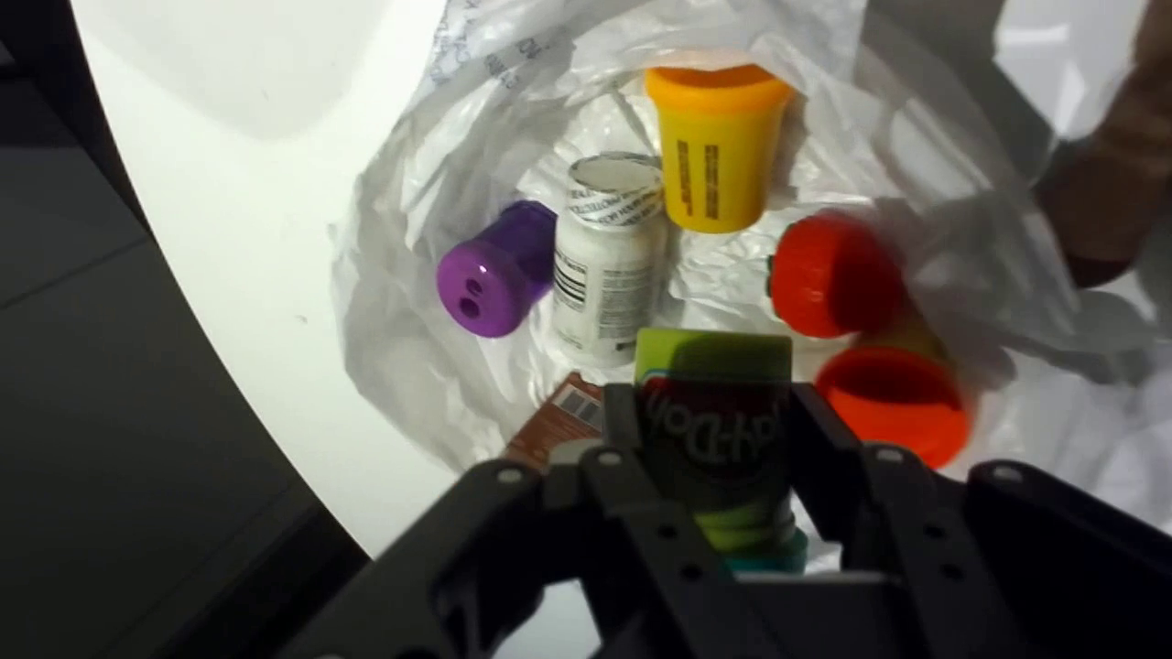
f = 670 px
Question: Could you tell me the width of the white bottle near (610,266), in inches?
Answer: 1.8in wide.

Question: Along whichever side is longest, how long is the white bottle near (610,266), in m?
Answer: I'd guess 0.091m.

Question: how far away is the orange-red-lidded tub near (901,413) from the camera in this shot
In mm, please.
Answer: Around 229mm.

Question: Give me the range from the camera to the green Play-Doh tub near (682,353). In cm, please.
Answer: It's about 15.9cm away.

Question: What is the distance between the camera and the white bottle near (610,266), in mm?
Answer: It's 267mm away.

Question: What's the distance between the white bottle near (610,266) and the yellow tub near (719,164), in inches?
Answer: Around 2.5in, point to point.

